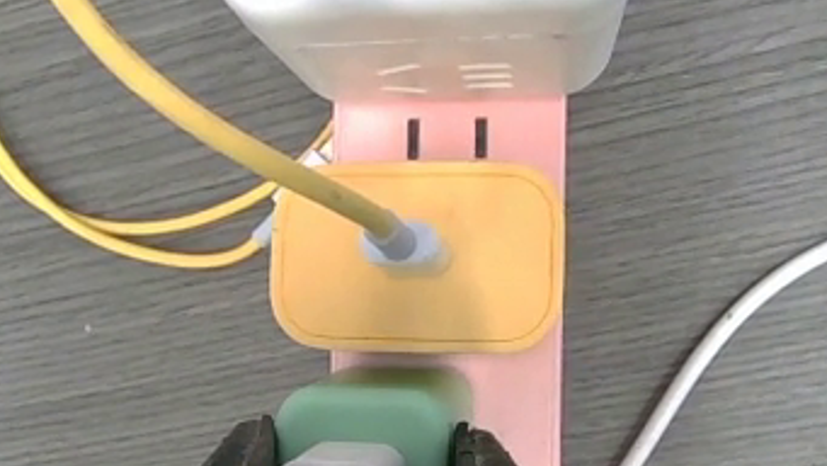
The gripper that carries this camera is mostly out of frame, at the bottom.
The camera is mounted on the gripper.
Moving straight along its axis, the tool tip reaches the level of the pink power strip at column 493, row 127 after 6.1 centimeters.
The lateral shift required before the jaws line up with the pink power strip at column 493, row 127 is 2.1 centimeters to the right.
